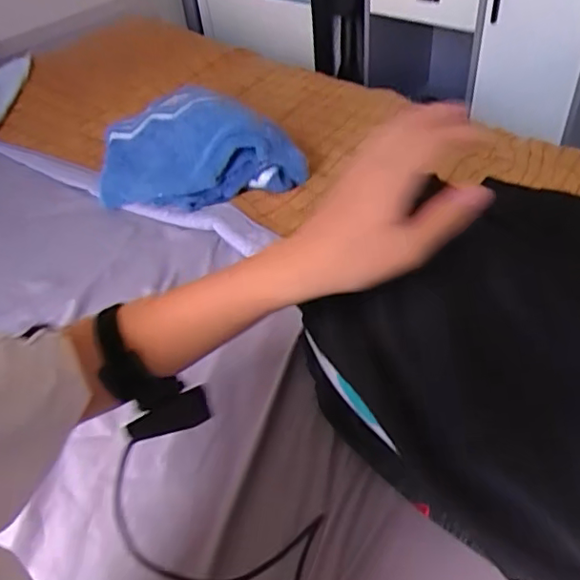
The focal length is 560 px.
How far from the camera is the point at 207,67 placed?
1437 millimetres

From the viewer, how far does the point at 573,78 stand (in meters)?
1.569

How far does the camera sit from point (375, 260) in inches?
14.88

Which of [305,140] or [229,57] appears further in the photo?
[229,57]

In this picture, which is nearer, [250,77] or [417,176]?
[417,176]

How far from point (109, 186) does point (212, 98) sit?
246mm

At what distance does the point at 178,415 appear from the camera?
0.455m

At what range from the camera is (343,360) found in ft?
1.730

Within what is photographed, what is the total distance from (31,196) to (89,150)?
6.38 inches

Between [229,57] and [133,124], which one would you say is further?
[229,57]

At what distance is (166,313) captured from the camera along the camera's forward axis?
43.3 centimetres

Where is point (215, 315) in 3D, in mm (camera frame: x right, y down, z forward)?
(-56, 19, 419)

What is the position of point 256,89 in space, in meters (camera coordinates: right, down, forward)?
(-0.078, -0.463, 1.295)

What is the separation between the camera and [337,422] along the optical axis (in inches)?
24.30

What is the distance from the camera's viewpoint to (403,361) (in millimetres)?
509

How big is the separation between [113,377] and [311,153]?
77.8cm

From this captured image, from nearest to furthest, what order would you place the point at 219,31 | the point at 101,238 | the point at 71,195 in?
the point at 101,238 → the point at 71,195 → the point at 219,31

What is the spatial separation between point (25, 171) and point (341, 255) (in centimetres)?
96.2

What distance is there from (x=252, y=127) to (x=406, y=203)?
59.7 cm

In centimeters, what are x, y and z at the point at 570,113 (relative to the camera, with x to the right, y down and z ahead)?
(82.9, -51.9, 165.7)

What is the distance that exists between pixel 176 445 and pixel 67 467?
0.124 metres

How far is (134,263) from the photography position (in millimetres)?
871

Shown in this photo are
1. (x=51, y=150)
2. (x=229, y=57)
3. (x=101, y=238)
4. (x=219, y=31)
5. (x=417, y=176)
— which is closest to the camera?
(x=417, y=176)
